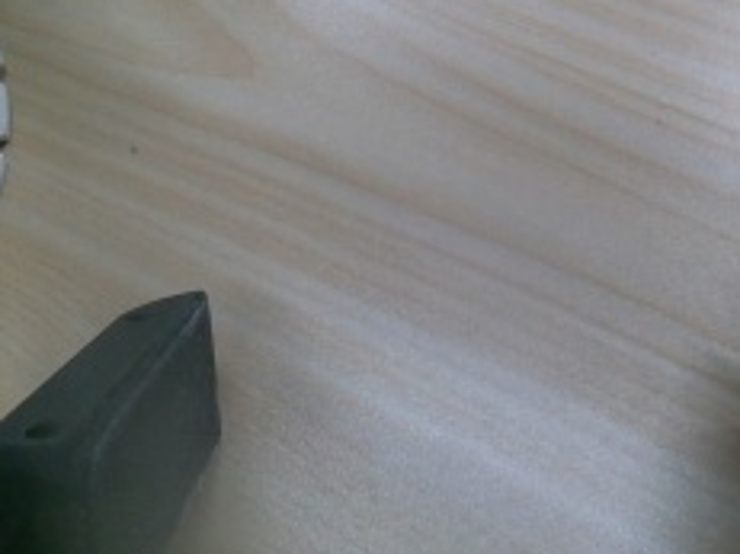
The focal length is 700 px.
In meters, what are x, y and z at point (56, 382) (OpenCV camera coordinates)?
(-0.031, 0.011, 0.071)

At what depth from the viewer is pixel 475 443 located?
10.2 centimetres

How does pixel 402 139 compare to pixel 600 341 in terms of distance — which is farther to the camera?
pixel 402 139

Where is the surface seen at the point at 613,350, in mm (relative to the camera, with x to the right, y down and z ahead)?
(39, 12, 107)

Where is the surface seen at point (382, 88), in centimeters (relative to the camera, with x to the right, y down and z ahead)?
(0.3, -3.7, 13.8)

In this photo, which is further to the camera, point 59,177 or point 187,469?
point 59,177

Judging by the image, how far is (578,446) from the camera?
0.100 m

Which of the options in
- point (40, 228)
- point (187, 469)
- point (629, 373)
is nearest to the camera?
point (187, 469)

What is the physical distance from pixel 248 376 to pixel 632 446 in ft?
0.195

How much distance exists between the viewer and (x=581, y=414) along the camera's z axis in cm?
10.3

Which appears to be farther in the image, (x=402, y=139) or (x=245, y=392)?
(x=402, y=139)

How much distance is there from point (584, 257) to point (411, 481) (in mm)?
47

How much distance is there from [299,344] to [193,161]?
43 mm

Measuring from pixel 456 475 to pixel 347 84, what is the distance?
7.9 centimetres

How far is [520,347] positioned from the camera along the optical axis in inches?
4.28

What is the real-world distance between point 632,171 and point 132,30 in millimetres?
106

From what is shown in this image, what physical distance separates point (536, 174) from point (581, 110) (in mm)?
18

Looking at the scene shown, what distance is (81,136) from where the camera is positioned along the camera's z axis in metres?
0.137

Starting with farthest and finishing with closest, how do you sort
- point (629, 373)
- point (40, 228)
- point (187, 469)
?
point (40, 228) > point (629, 373) > point (187, 469)

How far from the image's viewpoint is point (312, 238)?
0.122 meters

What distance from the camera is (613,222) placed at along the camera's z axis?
0.119 metres

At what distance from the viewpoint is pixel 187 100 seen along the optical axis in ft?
0.457

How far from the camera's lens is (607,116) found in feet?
0.427
